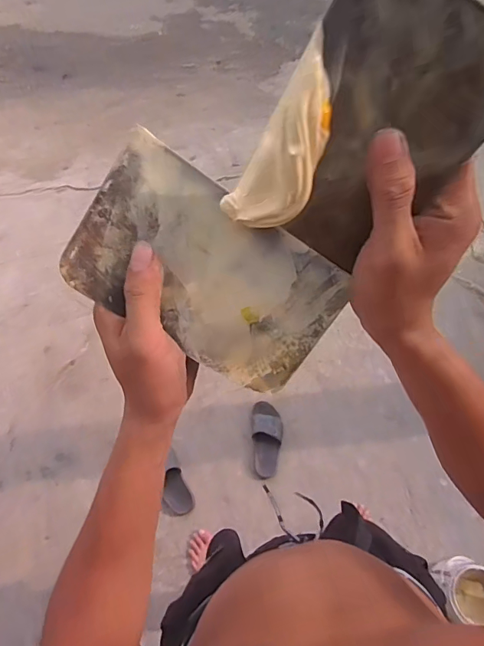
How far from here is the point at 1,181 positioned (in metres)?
2.11

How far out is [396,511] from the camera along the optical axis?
4.582 ft

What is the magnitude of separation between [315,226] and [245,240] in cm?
4.4

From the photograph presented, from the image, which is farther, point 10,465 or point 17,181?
point 17,181

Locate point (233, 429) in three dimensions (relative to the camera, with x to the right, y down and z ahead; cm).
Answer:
(-2.9, 35.7, 147.6)

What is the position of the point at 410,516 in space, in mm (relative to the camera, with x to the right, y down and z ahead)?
(528, 608, 1381)

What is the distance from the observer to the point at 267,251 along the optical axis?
28.4cm

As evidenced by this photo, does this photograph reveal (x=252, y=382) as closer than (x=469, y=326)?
Yes

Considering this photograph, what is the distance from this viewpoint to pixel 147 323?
0.28m

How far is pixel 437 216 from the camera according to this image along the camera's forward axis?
240 millimetres

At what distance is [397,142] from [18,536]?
5.033 ft

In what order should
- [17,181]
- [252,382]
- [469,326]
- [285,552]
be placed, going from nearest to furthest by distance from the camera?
[252,382] < [285,552] < [469,326] < [17,181]

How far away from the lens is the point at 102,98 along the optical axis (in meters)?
2.50

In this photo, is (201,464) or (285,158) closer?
(285,158)

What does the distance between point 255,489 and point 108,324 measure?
1258 millimetres

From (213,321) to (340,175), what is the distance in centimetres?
12.1

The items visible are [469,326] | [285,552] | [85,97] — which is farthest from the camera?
[85,97]

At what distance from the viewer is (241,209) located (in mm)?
260

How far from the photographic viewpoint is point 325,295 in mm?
295

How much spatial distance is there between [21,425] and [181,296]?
1365 millimetres

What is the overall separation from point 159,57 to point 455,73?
2746mm

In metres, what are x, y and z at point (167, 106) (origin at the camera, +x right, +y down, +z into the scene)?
(-0.430, -1.250, 2.562)

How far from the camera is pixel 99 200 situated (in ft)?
0.89
